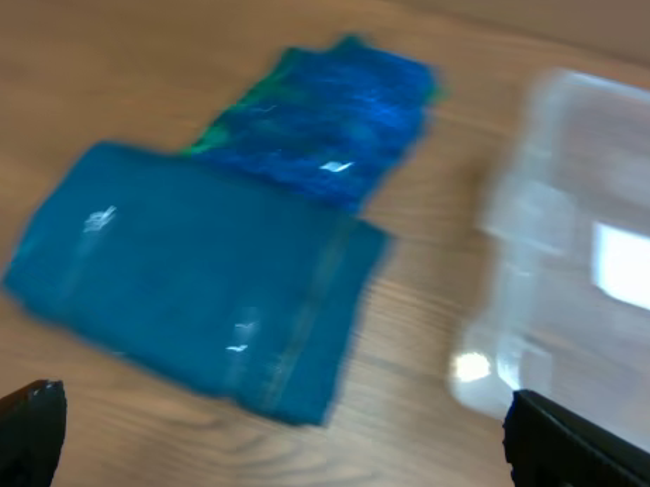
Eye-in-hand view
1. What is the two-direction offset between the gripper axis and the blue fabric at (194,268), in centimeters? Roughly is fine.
Move the gripper 7 centimeters to the left and 11 centimeters down.
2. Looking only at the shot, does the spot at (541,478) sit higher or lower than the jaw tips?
The spot at (541,478) is lower in the shot.
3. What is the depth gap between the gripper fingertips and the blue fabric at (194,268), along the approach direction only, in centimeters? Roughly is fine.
Around 26 centimeters forward.
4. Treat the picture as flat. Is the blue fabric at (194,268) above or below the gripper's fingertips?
In the picture, the blue fabric at (194,268) is above the gripper's fingertips.
